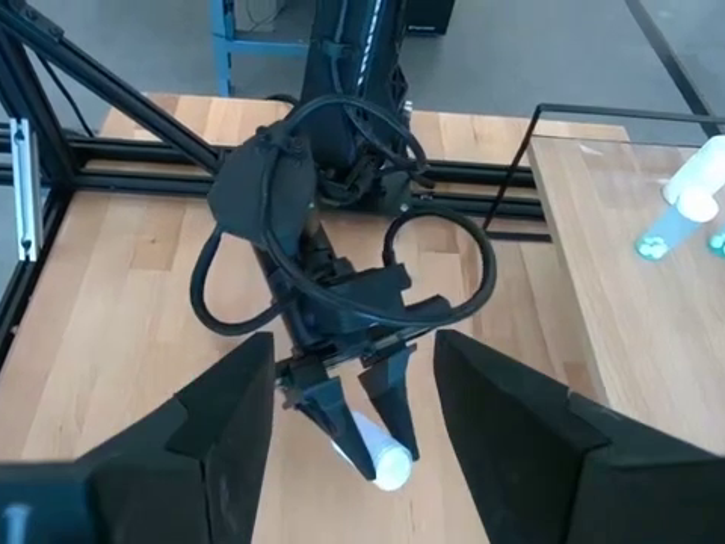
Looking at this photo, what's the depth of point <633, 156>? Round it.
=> approximately 49cm
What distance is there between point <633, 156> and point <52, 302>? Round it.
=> approximately 61cm
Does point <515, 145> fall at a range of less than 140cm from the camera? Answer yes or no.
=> yes
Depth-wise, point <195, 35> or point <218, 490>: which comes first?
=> point <218, 490>
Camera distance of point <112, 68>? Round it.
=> approximately 190cm
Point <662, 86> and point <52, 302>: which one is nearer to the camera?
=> point <52, 302>
